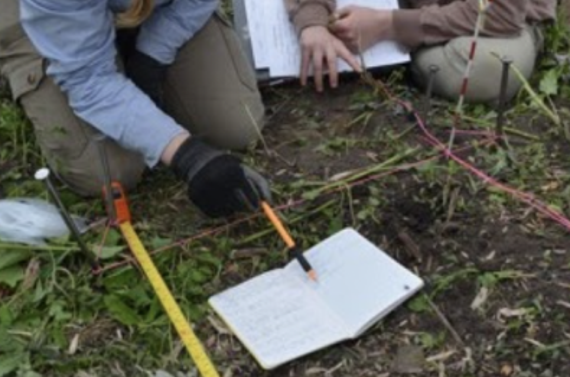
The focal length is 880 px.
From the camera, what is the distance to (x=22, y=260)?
2513 mm

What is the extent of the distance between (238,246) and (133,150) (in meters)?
0.47

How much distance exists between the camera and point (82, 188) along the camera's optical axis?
2789 mm

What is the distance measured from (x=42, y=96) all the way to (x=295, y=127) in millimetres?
864

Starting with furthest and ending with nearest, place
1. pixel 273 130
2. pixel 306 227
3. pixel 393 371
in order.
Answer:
pixel 273 130 > pixel 306 227 > pixel 393 371

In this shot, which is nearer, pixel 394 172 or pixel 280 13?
pixel 394 172

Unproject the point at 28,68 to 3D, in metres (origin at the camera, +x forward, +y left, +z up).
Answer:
(2.89, 0.85, 0.40)

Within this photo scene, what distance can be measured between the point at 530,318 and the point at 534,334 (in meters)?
0.05

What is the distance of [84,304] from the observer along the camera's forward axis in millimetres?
2373

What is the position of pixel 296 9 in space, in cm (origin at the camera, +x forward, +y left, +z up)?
(331, -4, 68)

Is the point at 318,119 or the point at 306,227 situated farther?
the point at 318,119

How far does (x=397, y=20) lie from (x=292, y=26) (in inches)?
16.5

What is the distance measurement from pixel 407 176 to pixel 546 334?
75 cm

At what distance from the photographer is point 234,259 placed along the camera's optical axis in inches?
98.4

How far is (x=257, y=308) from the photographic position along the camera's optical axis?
2.29 meters

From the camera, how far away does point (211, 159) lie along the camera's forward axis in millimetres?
2424

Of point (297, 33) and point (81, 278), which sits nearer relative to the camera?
point (81, 278)

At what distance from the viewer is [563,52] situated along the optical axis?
3.42 meters

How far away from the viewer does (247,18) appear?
11.2 ft

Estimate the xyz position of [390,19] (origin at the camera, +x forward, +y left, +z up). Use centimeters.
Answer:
(321, -39, 62)

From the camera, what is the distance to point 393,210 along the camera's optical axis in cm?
258

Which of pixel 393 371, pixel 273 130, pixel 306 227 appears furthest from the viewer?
pixel 273 130

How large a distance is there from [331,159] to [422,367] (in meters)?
0.93
